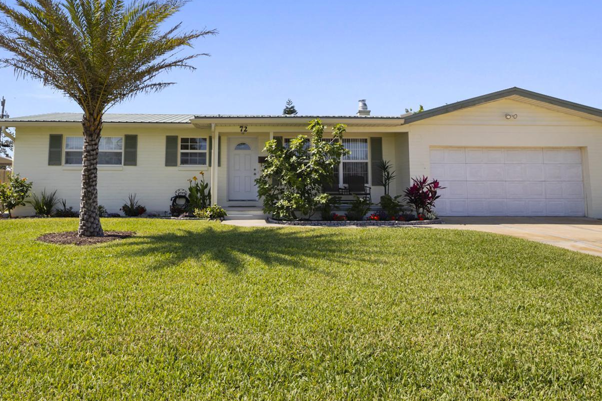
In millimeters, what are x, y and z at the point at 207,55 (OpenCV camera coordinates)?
(-2002, -3087, 9102)

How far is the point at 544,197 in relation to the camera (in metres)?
15.5

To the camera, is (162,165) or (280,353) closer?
(280,353)

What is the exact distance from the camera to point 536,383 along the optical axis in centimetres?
334

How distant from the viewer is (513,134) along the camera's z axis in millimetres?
15122

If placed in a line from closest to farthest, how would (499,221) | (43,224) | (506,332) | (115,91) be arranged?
(506,332) < (115,91) < (43,224) < (499,221)

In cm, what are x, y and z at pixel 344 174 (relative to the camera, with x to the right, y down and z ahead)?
(143, -95, 1555)

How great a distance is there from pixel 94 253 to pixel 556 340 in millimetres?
6092

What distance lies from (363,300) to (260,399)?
2184 millimetres

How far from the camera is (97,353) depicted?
3400 mm

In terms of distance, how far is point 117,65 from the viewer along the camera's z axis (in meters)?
8.33

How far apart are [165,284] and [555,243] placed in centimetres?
767

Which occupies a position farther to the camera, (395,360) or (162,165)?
(162,165)

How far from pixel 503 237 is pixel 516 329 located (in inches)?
215

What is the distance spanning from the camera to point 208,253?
707cm

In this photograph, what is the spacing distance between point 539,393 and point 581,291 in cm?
287

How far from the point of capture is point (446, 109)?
1430 centimetres

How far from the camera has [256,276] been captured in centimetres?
580

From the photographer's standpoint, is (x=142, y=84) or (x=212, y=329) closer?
(x=212, y=329)

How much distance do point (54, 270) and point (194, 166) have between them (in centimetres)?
947

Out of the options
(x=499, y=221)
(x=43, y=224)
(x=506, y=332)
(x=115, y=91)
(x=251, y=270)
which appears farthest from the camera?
(x=499, y=221)

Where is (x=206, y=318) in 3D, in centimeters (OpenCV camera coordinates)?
(-90, 108, 424)

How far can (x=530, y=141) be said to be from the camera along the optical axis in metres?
15.2
